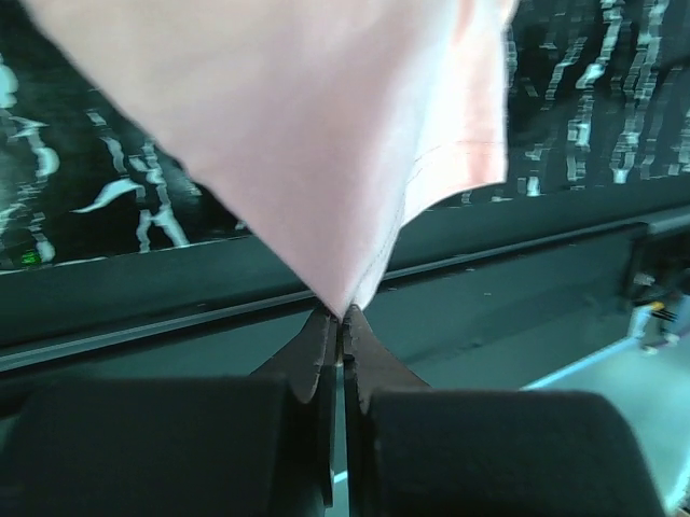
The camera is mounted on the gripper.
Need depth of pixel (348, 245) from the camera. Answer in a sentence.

Pixel (348, 245) sits about 18.0 centimetres away.

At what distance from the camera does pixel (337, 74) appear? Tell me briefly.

Maybe 17.9 centimetres.

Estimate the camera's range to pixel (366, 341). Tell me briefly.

10.2 centimetres, roughly.

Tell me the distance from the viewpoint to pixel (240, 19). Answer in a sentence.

I'd say 15.9 centimetres.

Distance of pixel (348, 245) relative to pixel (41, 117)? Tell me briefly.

Roughly 11.9 centimetres in a straight line.

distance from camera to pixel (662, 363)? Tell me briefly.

Approximately 47.9 centimetres.

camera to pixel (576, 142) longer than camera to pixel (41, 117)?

Yes.

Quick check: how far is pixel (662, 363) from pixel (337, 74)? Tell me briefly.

roughly 51.4 centimetres

